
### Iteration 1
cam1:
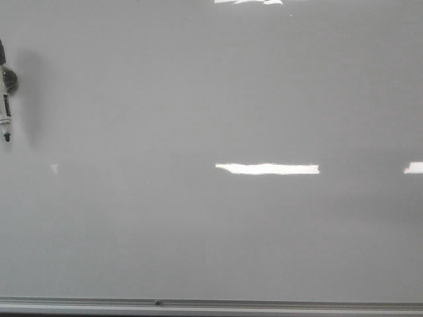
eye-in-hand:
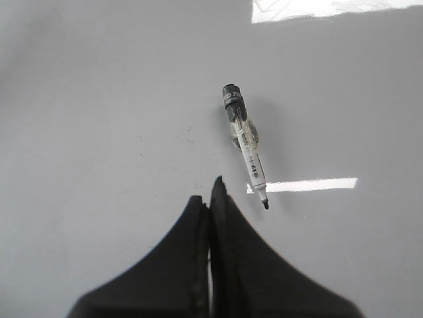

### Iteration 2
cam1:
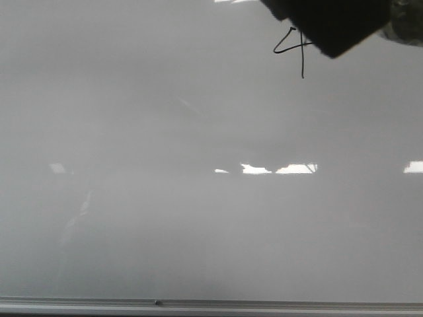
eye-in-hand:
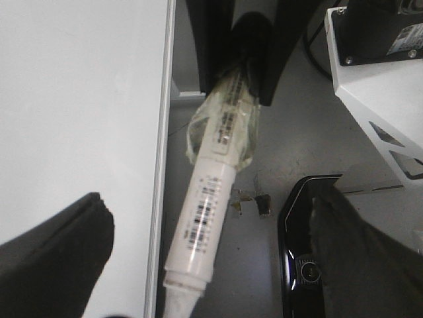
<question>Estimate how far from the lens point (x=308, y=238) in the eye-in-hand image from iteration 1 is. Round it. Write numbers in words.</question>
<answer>thirteen inches</answer>
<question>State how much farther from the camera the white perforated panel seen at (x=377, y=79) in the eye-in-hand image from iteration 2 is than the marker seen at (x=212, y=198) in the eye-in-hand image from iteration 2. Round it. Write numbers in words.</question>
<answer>twelve inches</answer>
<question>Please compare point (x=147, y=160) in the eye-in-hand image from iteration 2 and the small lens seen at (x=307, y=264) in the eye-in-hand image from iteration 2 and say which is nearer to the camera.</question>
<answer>point (x=147, y=160) in the eye-in-hand image from iteration 2</answer>
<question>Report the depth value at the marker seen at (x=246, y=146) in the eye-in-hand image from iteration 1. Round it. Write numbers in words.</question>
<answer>thirteen inches</answer>
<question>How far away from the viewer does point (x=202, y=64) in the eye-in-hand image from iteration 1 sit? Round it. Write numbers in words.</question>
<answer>fifteen inches</answer>
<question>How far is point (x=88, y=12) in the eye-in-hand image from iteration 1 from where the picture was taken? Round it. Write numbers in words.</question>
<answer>sixteen inches</answer>
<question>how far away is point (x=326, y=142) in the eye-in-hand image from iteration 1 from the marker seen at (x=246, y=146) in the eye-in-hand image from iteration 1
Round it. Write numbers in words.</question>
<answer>four inches</answer>
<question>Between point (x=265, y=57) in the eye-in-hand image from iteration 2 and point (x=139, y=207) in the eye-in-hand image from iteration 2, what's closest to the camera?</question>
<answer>point (x=265, y=57) in the eye-in-hand image from iteration 2</answer>
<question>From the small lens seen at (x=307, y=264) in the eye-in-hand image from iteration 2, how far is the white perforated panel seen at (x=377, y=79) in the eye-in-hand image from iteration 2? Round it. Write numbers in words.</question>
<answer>twenty-four inches</answer>
